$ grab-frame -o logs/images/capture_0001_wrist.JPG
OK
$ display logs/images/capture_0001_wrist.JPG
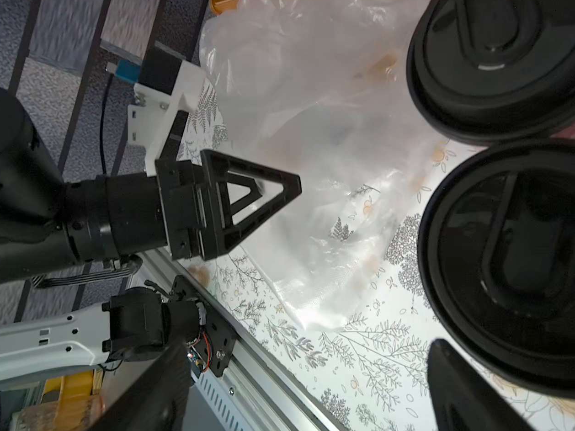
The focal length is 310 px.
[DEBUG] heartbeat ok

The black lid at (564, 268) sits 10 centimeters from the camera.
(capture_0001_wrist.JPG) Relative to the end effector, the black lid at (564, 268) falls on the right.
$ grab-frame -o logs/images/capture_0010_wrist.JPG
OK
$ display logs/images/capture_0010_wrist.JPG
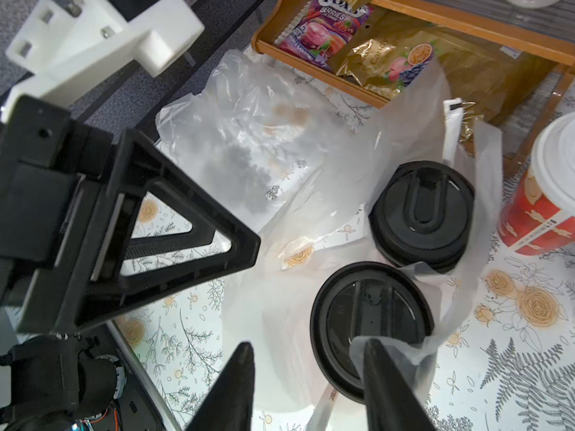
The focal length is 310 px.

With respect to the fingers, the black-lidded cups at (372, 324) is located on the right.
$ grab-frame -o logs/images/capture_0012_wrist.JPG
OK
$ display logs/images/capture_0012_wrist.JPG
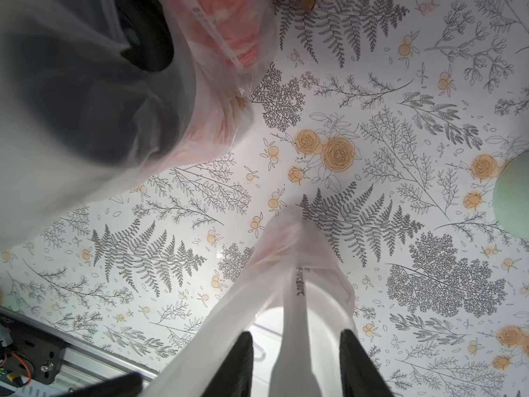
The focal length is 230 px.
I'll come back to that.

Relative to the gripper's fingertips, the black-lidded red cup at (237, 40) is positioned 5 centimeters to the left, 12 centimeters up and 18 centimeters forward.
